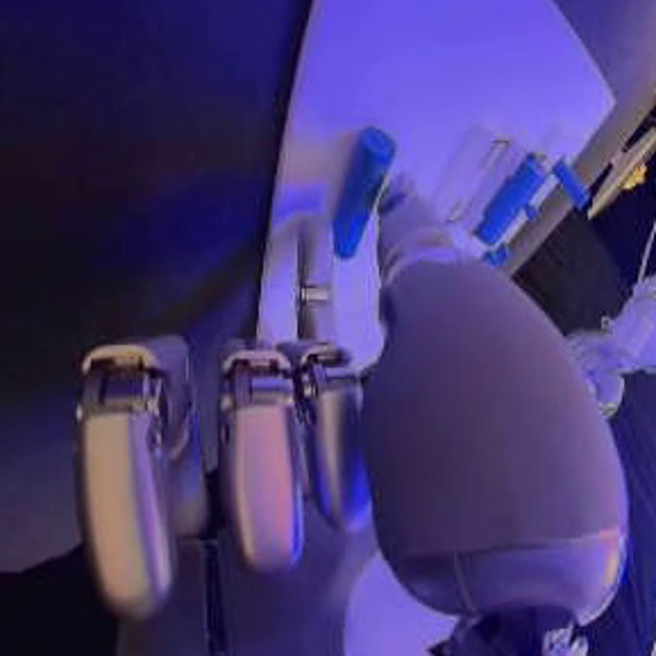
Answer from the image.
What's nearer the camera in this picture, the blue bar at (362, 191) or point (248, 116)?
point (248, 116)
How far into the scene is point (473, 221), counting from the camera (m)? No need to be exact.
approx. 0.19 m
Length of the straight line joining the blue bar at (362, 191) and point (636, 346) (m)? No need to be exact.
approx. 0.42 m
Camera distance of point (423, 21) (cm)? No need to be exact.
approx. 8 cm
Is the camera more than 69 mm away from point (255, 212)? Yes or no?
yes
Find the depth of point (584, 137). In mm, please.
approx. 241 mm
